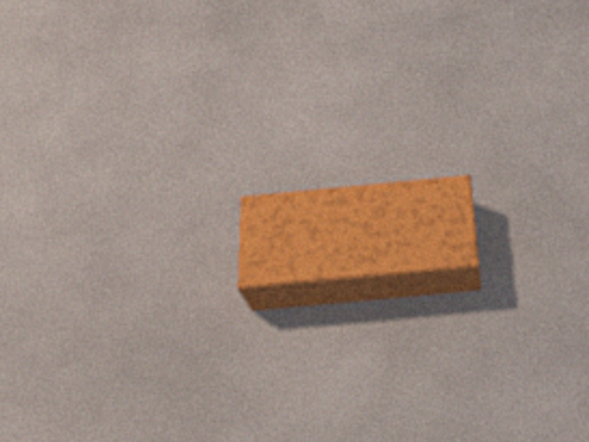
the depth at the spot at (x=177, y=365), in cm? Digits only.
34.5
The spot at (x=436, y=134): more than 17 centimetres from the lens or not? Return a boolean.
true
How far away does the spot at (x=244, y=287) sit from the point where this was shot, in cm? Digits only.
33.1
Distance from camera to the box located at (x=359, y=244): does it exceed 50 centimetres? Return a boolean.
false
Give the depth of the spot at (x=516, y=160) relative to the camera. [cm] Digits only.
35.5
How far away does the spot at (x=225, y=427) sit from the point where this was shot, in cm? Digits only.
33.1
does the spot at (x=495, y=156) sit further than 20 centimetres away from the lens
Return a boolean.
true
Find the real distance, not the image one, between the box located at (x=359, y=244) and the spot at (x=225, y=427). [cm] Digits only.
7.5
